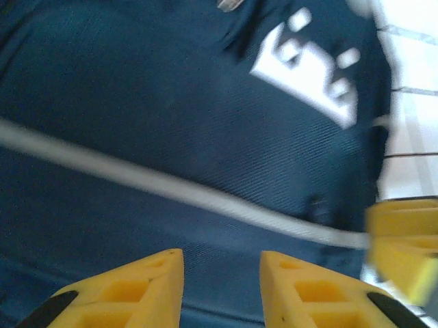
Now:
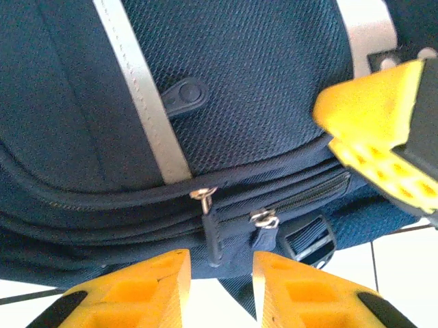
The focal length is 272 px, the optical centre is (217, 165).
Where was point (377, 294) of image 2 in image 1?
on the gripper
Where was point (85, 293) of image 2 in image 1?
on the gripper
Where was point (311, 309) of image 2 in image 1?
on the gripper
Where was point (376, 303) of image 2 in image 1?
on the gripper
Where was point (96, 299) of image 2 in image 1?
on the gripper
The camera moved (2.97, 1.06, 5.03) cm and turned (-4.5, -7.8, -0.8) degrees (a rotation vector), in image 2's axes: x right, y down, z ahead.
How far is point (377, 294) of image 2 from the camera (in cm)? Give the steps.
Same point in image 1: it moves with the camera, so can't triangulate
Depth by eye ~ 6.5 cm
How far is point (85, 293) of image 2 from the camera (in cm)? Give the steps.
Same point in image 1: it moves with the camera, so can't triangulate
Depth by eye ~ 6.3 cm
